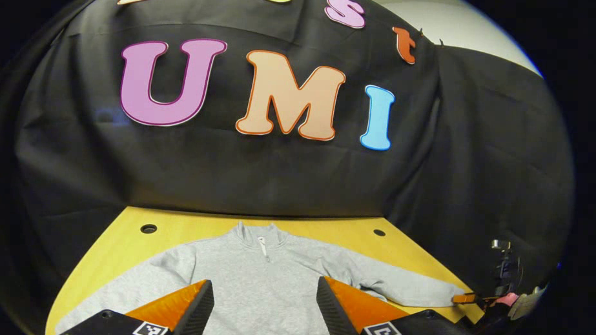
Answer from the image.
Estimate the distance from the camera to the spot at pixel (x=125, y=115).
It's roughly 42.1 centimeters from the lens.
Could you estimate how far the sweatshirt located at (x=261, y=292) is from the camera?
Maybe 34.3 centimeters.
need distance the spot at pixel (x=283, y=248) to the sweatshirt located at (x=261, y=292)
Estimated: 18.3 centimeters.
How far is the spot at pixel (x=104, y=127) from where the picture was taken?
40.0 centimeters, roughly.
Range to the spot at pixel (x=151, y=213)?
It's roughly 52.8 centimeters from the lens.
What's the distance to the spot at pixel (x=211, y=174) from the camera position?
57.4 centimeters.
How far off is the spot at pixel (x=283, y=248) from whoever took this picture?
Looks like 51.9 centimeters.
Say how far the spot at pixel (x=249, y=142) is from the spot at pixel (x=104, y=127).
46.4 centimeters
